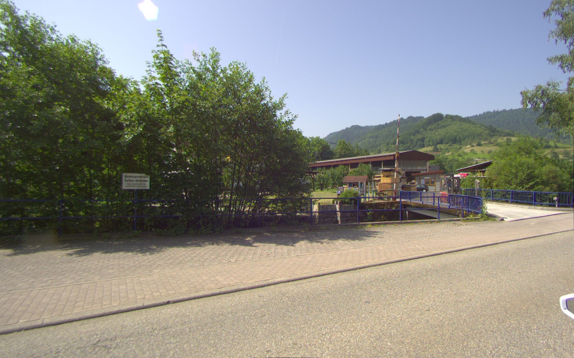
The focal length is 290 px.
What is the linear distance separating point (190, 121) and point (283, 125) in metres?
3.03

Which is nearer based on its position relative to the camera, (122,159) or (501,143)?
(122,159)

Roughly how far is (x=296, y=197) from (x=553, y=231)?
28.2ft

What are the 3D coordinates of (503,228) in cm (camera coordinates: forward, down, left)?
(1041, 161, -757)

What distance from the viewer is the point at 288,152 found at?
1030 cm

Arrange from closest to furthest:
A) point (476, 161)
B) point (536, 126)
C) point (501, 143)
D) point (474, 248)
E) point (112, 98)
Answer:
point (474, 248)
point (112, 98)
point (536, 126)
point (501, 143)
point (476, 161)

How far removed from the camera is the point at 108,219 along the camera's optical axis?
10.5 metres

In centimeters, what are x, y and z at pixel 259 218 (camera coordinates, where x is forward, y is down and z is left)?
(1244, 153, 128)

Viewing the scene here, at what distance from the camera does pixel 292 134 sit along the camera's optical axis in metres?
10.4

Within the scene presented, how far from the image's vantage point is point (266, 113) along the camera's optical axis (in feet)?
31.9

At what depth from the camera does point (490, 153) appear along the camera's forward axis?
3688 centimetres

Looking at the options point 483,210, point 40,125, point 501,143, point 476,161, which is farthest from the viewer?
point 476,161

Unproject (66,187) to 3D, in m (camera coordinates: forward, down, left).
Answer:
(10.28, 0.20, 7.78)

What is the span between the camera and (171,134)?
28.0 ft

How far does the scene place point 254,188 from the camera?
1307 cm

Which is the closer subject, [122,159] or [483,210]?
[122,159]

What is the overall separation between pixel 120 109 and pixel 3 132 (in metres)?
3.56

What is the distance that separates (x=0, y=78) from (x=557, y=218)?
20.8m

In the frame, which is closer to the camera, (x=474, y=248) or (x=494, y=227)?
(x=474, y=248)

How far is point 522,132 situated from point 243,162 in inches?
1474

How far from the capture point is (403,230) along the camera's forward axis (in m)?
9.94

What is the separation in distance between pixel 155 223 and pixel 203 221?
171cm

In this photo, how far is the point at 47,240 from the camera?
26.9ft
